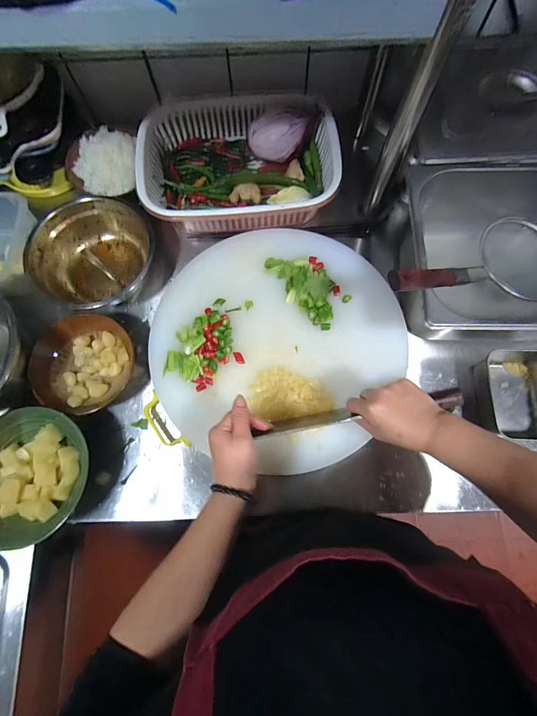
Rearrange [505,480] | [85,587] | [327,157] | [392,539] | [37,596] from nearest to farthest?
[505,480]
[392,539]
[37,596]
[327,157]
[85,587]

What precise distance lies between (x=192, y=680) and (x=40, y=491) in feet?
1.337

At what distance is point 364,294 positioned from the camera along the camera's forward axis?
1.808 feet

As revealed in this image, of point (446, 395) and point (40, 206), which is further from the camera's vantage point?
point (40, 206)

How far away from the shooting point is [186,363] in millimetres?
518

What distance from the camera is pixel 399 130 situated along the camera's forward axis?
45.1 centimetres

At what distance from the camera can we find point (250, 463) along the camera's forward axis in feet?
1.235

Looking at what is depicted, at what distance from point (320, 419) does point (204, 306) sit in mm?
264

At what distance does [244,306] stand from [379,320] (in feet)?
0.741

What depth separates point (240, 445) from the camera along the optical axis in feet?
1.230

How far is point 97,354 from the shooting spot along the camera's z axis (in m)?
0.542

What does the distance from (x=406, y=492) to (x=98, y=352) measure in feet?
1.757

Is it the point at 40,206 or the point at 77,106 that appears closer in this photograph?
the point at 77,106

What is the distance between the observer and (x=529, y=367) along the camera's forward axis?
0.527 m

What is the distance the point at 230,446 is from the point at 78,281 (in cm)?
44.3

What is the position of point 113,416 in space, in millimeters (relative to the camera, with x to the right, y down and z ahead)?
(-254, 96, 537)

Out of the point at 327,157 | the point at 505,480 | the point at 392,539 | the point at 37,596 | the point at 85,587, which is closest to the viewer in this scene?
the point at 505,480

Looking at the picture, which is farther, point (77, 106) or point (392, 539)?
point (77, 106)

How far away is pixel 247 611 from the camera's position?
0.641ft

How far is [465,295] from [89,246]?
680mm

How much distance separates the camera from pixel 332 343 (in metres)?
0.530

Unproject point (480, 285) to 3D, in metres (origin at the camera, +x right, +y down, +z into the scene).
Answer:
(0.366, -0.125, 0.566)

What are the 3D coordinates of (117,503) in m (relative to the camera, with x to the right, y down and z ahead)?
(-0.225, 0.217, 0.489)
